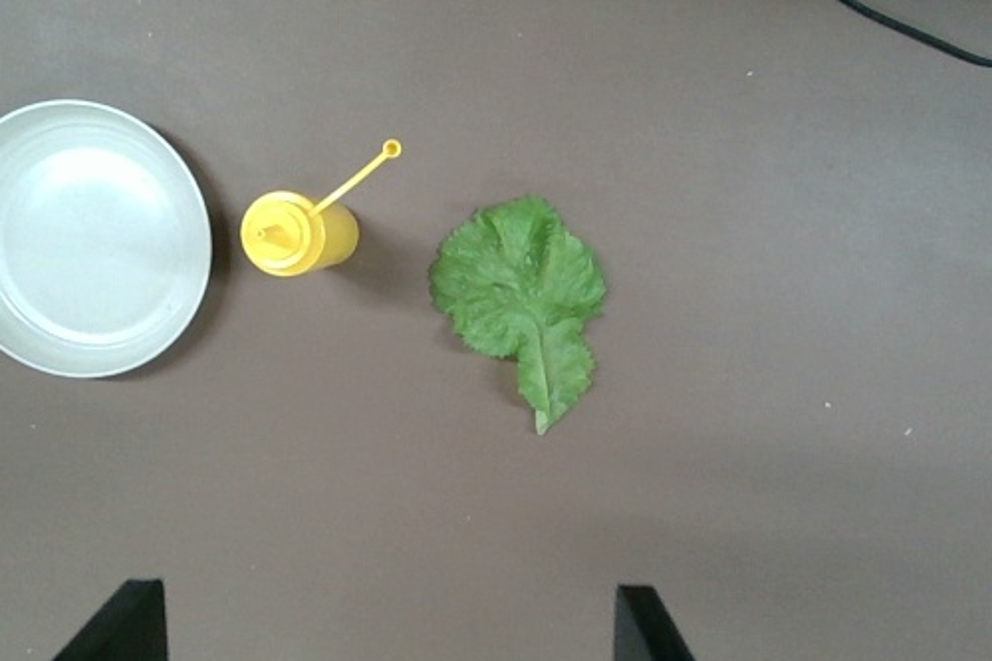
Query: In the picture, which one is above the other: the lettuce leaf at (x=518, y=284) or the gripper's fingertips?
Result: The lettuce leaf at (x=518, y=284).
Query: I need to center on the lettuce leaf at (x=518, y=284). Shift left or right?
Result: Right.
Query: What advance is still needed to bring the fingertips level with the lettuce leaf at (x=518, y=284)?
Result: 39.0 cm.
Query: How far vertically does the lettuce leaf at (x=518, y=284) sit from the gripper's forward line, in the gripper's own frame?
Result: Up: 4.2 cm.
